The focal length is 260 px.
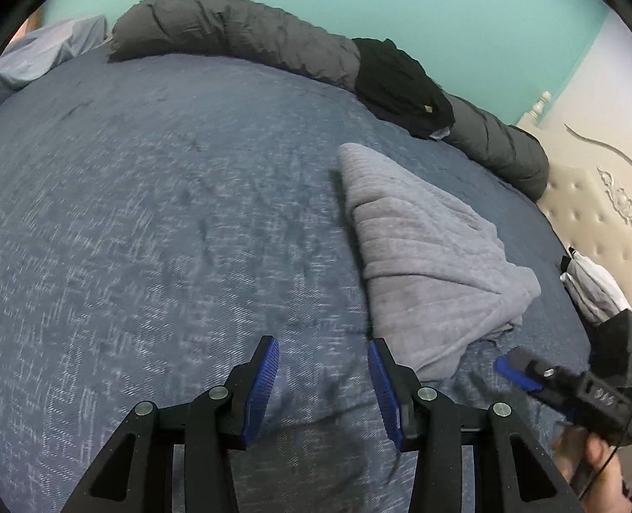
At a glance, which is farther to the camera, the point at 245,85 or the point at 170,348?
the point at 245,85

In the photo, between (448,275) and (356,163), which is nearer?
(448,275)

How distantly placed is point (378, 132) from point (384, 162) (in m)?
0.34

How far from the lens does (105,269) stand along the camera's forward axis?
0.470ft

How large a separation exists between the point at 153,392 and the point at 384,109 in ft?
2.68

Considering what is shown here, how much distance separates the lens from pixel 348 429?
156 mm

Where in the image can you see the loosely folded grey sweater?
(428, 260)

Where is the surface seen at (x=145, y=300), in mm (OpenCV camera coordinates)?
(-118, 28, 148)

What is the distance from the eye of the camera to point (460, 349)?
187mm

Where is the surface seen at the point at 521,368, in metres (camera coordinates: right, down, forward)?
(0.151, 0.081, 0.132)

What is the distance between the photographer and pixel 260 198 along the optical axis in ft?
0.82

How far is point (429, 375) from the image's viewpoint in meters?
0.19

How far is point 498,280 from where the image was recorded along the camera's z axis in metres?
0.21

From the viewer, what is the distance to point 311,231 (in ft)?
0.83

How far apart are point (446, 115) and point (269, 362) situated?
907 millimetres

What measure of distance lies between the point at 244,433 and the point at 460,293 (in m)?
0.19

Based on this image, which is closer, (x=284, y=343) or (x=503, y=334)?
(x=284, y=343)

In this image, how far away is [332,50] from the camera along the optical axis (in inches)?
23.90
